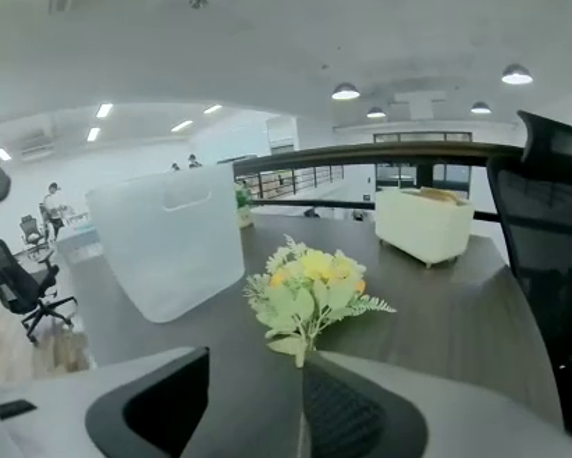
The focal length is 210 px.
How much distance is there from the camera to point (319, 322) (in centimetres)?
24.3

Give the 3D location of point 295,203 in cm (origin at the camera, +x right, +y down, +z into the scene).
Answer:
(4.6, -11.7, 98.3)

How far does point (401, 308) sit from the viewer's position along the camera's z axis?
0.964 ft

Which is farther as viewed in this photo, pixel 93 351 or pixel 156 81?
pixel 156 81

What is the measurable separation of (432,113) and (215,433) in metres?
6.321

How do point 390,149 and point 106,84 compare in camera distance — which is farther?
point 106,84

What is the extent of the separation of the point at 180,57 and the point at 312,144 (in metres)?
3.682

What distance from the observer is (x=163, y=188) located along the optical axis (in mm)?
255

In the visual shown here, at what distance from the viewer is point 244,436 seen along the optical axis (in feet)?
0.453

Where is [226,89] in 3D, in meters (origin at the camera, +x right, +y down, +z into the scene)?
(-0.866, -2.193, 2.887)

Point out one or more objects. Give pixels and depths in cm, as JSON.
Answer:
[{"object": "flowers", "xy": [311, 294], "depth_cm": 24.1}]

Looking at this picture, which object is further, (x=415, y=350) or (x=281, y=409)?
(x=415, y=350)

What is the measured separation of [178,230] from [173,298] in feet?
0.364

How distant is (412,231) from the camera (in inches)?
16.61

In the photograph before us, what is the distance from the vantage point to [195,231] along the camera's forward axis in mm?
307

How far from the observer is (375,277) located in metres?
0.381

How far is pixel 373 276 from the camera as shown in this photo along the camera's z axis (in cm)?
38.6

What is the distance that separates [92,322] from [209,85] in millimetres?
3383
